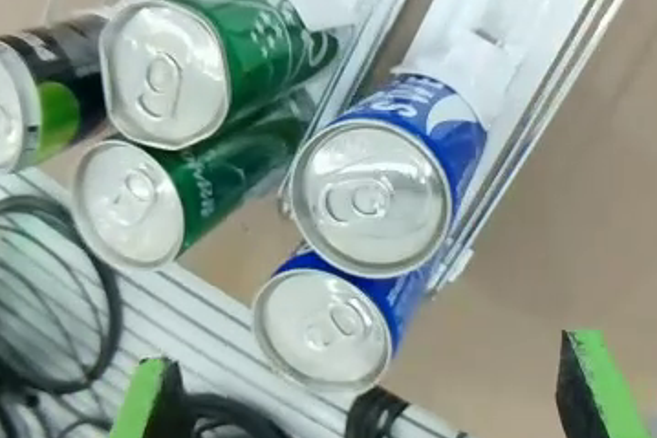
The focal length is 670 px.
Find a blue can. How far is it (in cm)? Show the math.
Pixel: (379, 178)
Edges: (342, 114), (441, 241)
Span in pixels = sqrt((441 - 342)**2 + (241 - 114)**2) = 161 px
Real span ~ 4.8 cm
Depth = focal length * real span / span in pixels = 670 * 4.8 / 161 = 20.0 cm
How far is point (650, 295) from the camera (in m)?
0.338
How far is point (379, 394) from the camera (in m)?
0.564
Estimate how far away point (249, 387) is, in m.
0.616
